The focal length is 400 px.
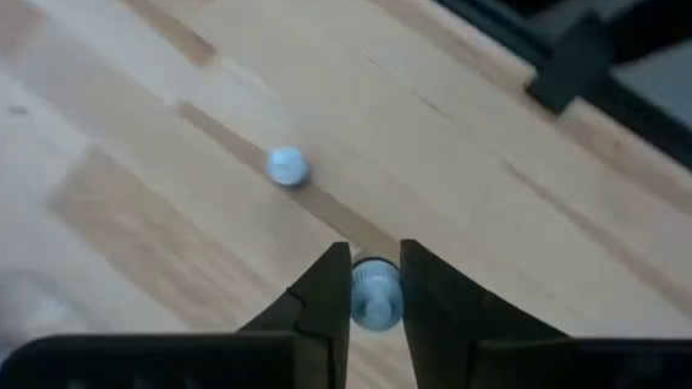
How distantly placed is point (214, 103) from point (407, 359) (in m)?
0.182

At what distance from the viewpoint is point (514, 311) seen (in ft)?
0.221

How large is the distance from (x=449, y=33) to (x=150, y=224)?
0.209m

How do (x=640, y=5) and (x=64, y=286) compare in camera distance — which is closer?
(x=64, y=286)

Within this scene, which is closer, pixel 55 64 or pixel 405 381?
pixel 405 381

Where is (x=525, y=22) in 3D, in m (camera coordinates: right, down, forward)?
(0.108, -0.104, 0.237)

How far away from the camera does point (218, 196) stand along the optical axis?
0.743 feet

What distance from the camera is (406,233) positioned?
224mm

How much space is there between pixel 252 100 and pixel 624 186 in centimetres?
22.4

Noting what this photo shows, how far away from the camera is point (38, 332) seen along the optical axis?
219 mm

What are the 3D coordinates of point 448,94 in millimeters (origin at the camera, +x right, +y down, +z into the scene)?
(61, -60, 236)

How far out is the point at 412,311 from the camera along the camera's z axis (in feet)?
0.289

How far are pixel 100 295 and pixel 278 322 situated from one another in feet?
0.675

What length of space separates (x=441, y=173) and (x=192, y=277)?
15.3 centimetres

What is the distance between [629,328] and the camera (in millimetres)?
220

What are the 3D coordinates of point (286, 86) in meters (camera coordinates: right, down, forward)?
(-0.035, -0.064, 0.235)

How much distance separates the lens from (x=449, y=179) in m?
0.227

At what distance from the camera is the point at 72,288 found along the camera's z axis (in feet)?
0.726

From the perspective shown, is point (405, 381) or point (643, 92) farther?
point (643, 92)

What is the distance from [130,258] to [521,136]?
0.236 metres

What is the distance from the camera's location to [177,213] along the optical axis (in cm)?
22.6
